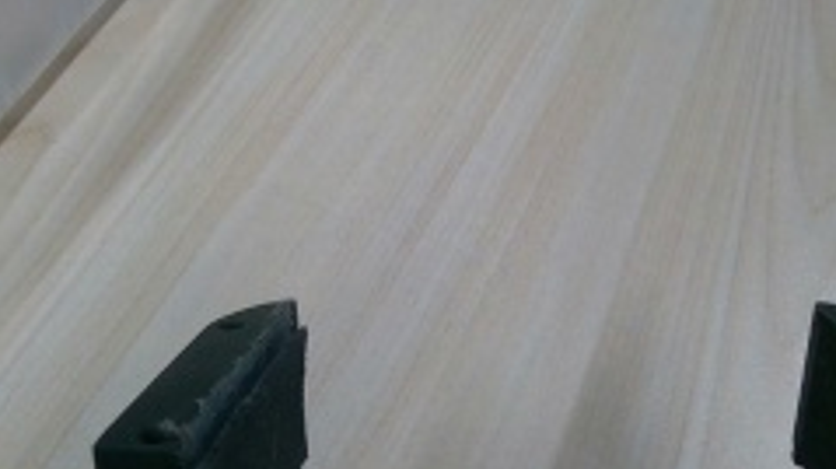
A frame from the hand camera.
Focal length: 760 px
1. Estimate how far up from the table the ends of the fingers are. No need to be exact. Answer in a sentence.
I'd estimate 4 cm.
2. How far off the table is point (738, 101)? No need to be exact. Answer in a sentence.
It's 0 cm up.
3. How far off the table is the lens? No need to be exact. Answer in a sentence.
The camera is at 13 cm.
